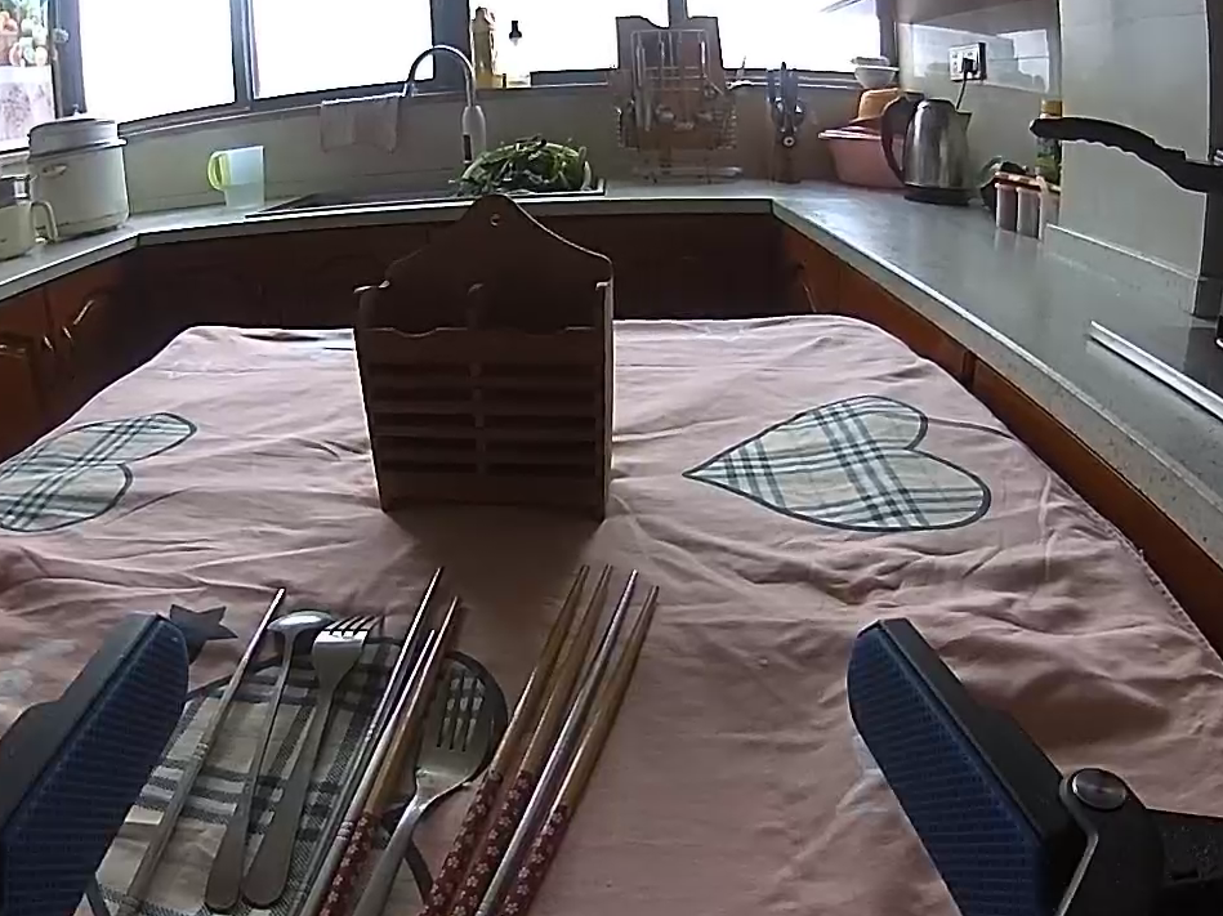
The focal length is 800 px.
- Tell me if the wooden slatted utensil holder would slide into a 9 cm opening without touching the sides.
1. Yes
2. No
- 2
- Which is the far one, the light wooden chopstick at pixel (549, 835) or the wooden slatted utensil holder?
1. the wooden slatted utensil holder
2. the light wooden chopstick
- 1
- depth from camera for the brown wooden chopstick at pixel (577, 643)
1. 54 cm
2. 14 cm
3. 22 cm
4. 34 cm
- 4
